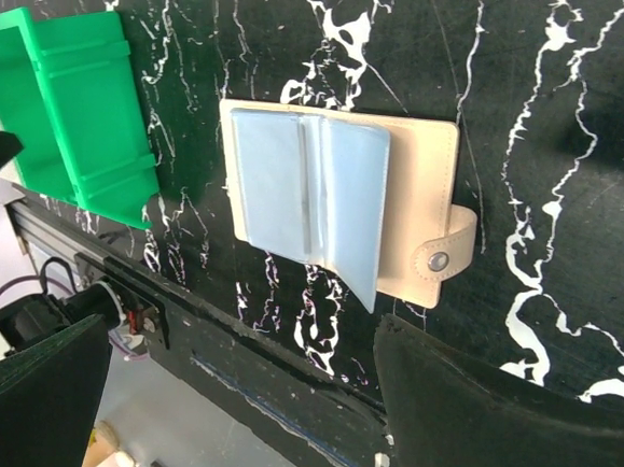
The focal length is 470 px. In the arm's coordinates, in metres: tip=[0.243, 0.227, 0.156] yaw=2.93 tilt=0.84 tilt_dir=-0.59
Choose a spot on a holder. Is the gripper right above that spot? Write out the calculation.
Holder: pixel (420, 172)
Going straight down, the gripper lands at: (441, 192)
Error right in the picture ≈ -0.013 m
Error up in the picture ≈ 0.007 m
Picture right, in the arm's axes = (cos(yaw), sin(yaw)) = (cos(2.93), sin(2.93)) = (-0.978, 0.210)
Picture up, in the arm's axes = (-sin(yaw), cos(yaw)) = (-0.210, -0.978)
Move = error right * picture right + error up * picture up = -0.013 * (-0.978, 0.210) + 0.007 * (-0.210, -0.978) = (0.011, -0.010) m
New position = tip + move = (0.243, 0.227) + (0.011, -0.010) = (0.254, 0.217) m
Length of the move = sqrt(0.011^2 + (-0.010)^2) = 0.015 m
Lined up (within 0.02 m)? 0.015 < 0.02, so yes
